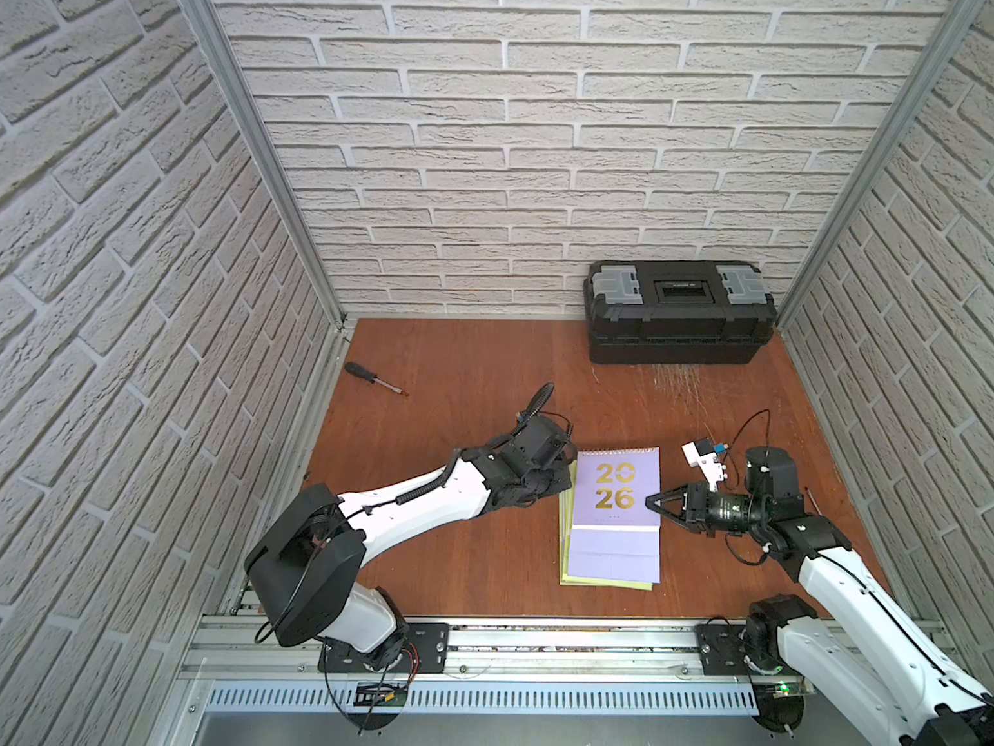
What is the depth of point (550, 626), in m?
0.792
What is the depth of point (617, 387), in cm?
109.5
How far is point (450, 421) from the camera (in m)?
1.034
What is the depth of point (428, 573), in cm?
83.3
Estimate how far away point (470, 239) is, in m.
1.098
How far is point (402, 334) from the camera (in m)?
1.205
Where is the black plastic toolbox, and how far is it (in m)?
(639, 312), 1.015 m
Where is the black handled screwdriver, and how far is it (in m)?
(352, 367), 1.110 m
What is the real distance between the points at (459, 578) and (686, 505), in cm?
41.7
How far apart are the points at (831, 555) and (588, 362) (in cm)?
66.6
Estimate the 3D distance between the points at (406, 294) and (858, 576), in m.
1.076
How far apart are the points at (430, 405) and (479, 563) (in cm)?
37.0
